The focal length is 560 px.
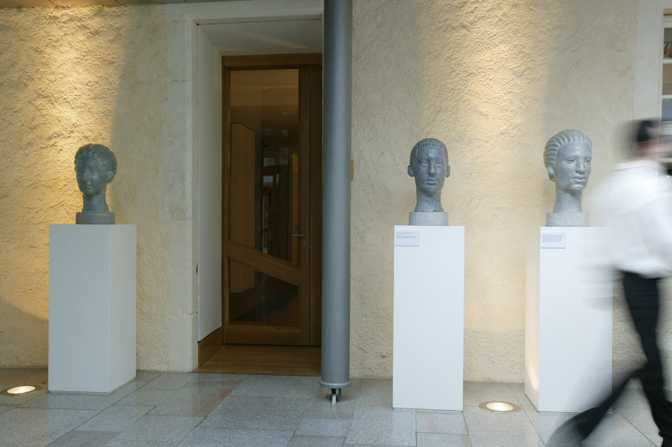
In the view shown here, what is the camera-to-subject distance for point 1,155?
4.73 meters

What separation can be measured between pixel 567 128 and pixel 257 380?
3045mm

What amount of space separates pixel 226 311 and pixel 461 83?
2.99 meters

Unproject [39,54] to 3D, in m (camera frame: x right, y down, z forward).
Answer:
(-2.50, -1.43, 4.70)

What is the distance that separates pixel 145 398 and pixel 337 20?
2.87 m

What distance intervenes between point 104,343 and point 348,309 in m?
1.73

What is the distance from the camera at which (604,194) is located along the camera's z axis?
2.64 metres

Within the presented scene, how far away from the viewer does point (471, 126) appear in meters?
4.30

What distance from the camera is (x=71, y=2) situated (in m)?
4.58

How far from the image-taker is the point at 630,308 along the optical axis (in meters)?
2.55

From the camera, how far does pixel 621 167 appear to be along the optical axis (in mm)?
2625

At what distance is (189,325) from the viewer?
4.53 m

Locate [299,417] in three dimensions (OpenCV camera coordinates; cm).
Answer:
(-23, 120, 343)

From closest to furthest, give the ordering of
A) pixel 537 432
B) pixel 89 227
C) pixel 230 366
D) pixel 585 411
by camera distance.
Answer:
pixel 585 411 → pixel 537 432 → pixel 89 227 → pixel 230 366

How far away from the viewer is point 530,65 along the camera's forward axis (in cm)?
425

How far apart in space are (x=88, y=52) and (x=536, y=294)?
4.00 m

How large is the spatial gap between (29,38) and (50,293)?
7.41ft

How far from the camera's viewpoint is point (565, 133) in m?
3.58

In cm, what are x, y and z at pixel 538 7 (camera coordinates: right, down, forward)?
(154, -165, 425)

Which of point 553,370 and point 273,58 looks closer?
point 553,370

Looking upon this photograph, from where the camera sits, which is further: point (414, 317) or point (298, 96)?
point (298, 96)

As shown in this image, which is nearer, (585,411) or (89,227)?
(585,411)

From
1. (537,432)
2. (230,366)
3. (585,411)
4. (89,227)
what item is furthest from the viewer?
(230,366)
